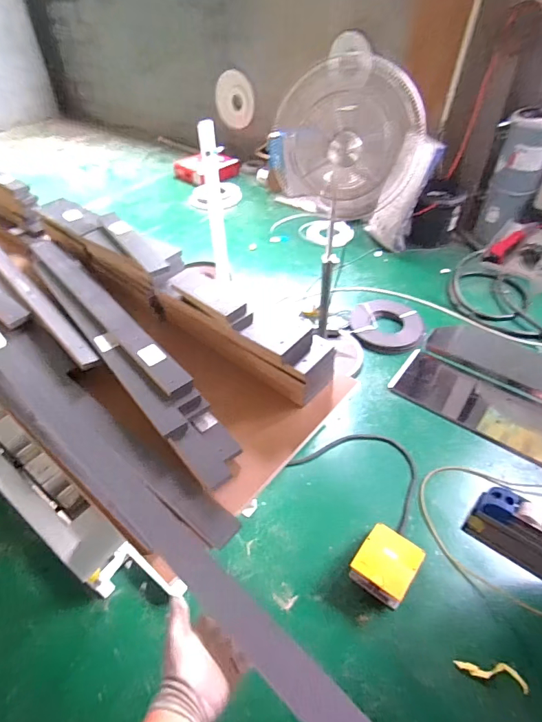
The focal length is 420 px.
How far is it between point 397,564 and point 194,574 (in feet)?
3.214

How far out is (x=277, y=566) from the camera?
56.93 inches

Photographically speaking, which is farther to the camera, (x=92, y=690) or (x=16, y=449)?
(x=92, y=690)

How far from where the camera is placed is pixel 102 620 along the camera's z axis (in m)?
1.311

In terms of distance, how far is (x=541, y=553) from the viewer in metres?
0.652

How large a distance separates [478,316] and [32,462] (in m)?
2.303

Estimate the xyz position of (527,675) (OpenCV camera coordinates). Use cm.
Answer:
(74.6, 91.6, 122.4)

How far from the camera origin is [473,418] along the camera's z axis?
135.7 centimetres

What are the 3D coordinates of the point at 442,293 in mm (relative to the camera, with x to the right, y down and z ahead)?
(1098, -433, 2691)

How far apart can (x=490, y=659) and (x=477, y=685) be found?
8.5 cm

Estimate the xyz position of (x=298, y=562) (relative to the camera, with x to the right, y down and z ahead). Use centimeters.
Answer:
(9.5, 70.4, 146.7)

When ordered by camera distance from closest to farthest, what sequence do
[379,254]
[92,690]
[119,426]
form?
1. [119,426]
2. [92,690]
3. [379,254]

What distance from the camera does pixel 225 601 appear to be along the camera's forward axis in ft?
1.964

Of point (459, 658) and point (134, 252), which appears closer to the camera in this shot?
point (134, 252)

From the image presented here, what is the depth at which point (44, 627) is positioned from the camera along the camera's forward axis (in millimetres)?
1305

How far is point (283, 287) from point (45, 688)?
205.1 cm

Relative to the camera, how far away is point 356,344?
2180mm

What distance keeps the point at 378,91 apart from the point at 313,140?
238 mm

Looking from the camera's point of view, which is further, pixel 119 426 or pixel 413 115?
pixel 413 115

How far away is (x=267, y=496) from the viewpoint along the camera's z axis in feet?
5.295

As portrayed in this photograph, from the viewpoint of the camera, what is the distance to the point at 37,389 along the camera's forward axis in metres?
0.940

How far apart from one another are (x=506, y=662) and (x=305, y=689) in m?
1.106

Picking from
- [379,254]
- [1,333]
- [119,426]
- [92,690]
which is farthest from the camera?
[379,254]
